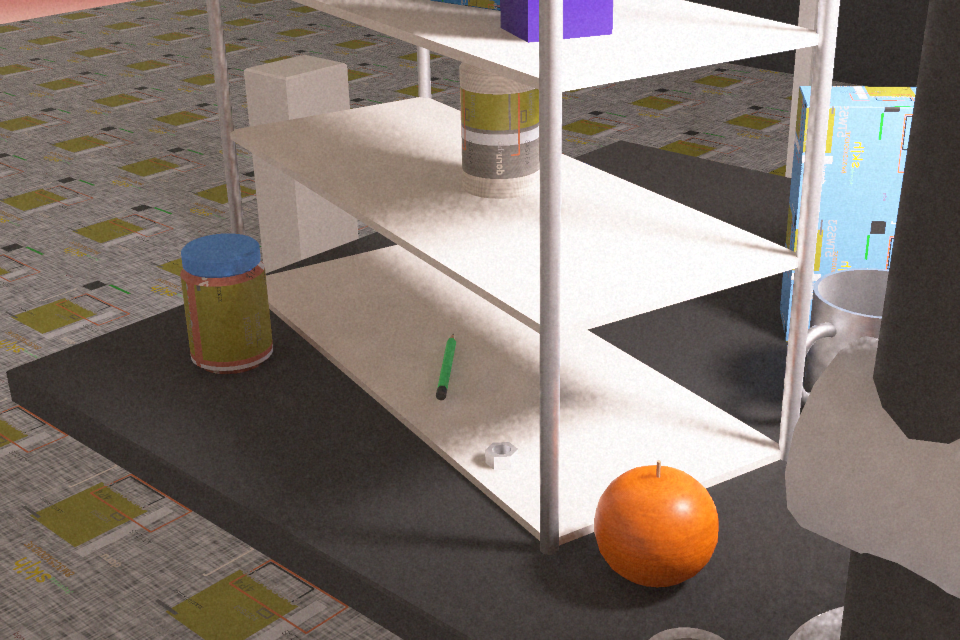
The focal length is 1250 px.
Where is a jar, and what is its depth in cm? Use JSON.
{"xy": [226, 303], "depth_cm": 95.6}
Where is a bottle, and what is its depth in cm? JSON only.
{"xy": [498, 135], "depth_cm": 88.7}
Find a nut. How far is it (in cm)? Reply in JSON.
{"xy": [501, 456], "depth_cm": 83.3}
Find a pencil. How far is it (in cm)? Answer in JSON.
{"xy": [446, 368], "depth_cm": 95.8}
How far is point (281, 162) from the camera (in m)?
1.00
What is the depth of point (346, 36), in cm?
498.8
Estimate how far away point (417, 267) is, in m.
1.16
